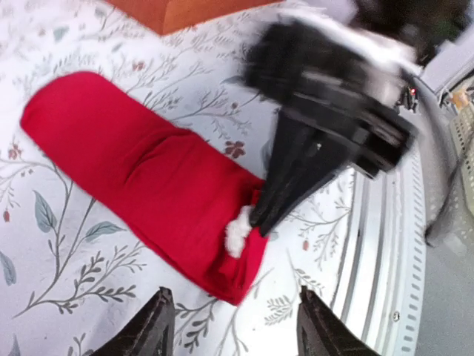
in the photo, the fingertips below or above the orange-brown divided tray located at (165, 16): below
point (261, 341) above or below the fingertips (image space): below
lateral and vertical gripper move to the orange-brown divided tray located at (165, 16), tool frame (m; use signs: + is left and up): (0.073, 0.140)
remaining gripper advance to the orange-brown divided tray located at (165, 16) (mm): 207
